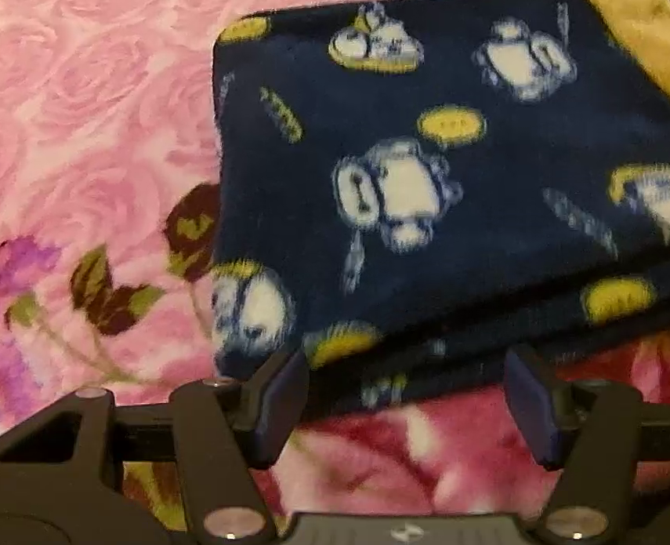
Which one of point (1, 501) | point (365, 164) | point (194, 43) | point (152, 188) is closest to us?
point (1, 501)

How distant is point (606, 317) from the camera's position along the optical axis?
0.22 meters

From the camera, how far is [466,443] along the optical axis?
0.712ft

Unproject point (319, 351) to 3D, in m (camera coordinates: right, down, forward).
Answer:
(-0.006, 0.028, 0.208)

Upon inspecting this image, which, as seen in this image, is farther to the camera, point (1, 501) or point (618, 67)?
point (618, 67)

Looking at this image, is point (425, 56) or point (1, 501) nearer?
point (1, 501)

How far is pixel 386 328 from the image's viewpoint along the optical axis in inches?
8.34

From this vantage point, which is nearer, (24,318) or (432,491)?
(432,491)

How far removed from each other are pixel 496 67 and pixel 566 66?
3.9 centimetres

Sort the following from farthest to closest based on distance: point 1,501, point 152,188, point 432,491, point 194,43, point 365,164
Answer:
point 194,43 → point 152,188 → point 365,164 → point 432,491 → point 1,501

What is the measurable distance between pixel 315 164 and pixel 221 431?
7.23 inches

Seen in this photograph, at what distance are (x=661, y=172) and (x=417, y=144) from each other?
0.372 feet

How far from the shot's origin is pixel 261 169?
0.844ft

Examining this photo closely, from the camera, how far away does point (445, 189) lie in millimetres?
244

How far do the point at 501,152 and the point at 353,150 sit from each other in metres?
0.07

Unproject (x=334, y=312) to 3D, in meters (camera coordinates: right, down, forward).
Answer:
(0.000, 0.015, 0.215)

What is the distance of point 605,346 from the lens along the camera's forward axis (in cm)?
22.4

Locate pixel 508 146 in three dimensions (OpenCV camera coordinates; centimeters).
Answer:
(7.9, -5.7, 25.4)

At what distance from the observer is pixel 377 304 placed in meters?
0.21

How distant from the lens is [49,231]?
31.1cm

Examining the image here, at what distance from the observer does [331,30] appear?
1.042 ft

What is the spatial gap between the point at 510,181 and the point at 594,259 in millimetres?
52

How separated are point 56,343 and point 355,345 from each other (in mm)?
158
